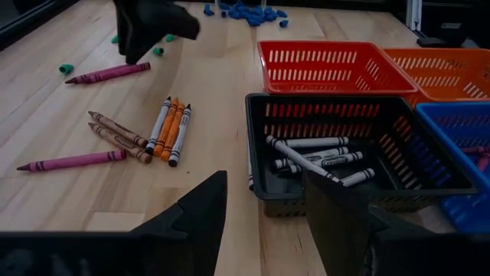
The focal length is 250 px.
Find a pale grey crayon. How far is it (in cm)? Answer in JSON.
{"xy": [329, 141], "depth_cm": 25.8}
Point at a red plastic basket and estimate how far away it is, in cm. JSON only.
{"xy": [318, 67], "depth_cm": 33.1}
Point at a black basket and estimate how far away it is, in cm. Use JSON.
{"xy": [419, 177], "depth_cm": 21.1}
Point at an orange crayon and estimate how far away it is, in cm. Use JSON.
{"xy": [174, 127], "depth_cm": 26.5}
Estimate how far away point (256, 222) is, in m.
0.202
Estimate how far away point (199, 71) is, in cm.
36.1
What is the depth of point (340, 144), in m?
0.259
